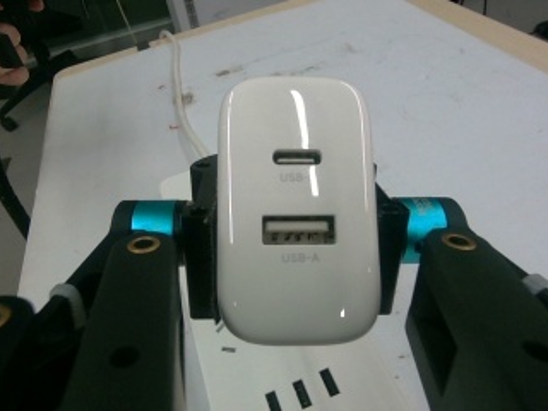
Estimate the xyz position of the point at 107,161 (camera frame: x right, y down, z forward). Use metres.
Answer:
(-0.170, -0.044, 0.366)

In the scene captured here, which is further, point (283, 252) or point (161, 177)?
point (161, 177)

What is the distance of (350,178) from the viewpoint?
3.31 inches

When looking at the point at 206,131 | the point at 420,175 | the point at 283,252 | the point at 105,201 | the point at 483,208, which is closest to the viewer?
the point at 283,252

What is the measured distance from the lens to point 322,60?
0.444m

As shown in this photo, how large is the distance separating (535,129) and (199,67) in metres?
0.368

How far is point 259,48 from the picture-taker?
1.612 ft

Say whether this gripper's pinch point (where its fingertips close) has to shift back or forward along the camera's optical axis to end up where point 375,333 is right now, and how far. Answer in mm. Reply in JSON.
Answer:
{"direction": "forward", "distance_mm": 107}

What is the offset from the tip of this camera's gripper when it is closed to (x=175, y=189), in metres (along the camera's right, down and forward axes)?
(-0.077, -0.019, 0.168)

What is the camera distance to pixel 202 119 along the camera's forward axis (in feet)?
1.293

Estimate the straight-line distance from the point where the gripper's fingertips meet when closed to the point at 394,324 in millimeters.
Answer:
143

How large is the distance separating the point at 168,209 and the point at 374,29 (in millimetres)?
478

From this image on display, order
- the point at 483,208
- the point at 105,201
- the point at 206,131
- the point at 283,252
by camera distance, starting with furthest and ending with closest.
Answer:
the point at 206,131 > the point at 105,201 > the point at 483,208 > the point at 283,252

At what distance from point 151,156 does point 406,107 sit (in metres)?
0.252

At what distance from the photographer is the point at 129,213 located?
0.089 metres

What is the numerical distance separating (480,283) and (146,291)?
0.186 ft

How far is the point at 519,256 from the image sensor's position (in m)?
0.243

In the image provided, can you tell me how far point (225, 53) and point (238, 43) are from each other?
0.031m

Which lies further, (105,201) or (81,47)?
(81,47)

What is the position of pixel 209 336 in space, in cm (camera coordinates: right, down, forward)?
(-3.5, 7.0, 19.8)

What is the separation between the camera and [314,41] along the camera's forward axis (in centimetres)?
48.2

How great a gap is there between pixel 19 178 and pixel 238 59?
61.99 inches

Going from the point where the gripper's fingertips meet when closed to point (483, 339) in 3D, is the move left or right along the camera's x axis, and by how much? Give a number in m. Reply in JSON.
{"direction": "right", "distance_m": 0.028}

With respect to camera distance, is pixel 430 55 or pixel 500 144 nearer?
pixel 500 144

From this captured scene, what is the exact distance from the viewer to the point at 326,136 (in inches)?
3.32

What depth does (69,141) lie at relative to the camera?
403mm

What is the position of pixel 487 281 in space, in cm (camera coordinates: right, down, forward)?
(3.7, 1.3, 6.6)
